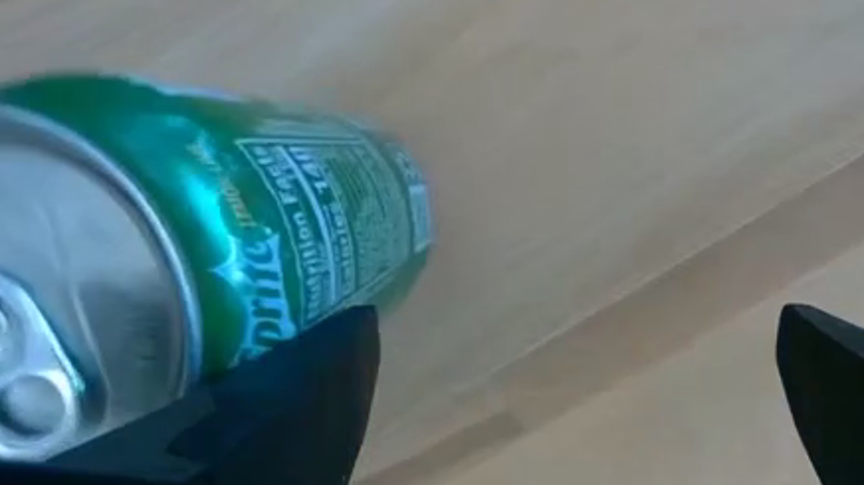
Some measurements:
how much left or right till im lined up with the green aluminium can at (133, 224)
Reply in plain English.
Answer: To line the gripper up with the green aluminium can at (133, 224), it needs to move 6.4cm left.
